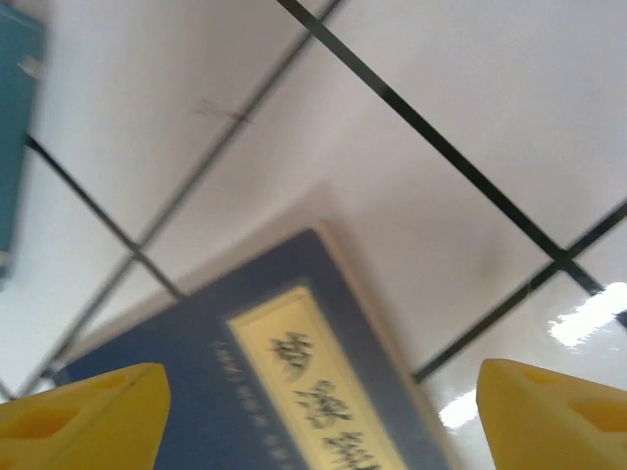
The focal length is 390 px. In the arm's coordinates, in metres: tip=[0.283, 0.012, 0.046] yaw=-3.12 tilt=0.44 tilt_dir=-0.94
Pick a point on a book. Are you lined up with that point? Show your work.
Book: pixel (265, 392)
Where the gripper would land: (343, 342)
Offset right in the picture ~ -0.027 m
Offset up in the picture ~ -0.019 m
Picture right, in the arm's axes = (cos(yaw), sin(yaw)) = (cos(-3.12), sin(-3.12)) = (-1.000, -0.022)
Picture up, in the arm's axes = (-sin(yaw), cos(yaw)) = (0.022, -1.000)
Move = offset right * picture right + offset up * picture up = -0.027 * (-1.000, -0.022) + (-0.019) * (0.022, -1.000) = (0.027, 0.020) m
Goal = tip + move = (0.283, 0.012) + (0.027, 0.020) = (0.310, 0.032) m
Length of the move = sqrt(0.027**2 + 0.020**2) = 0.034 m
Lined up (within 0.02 m)? 0.034 >= 0.02, so no
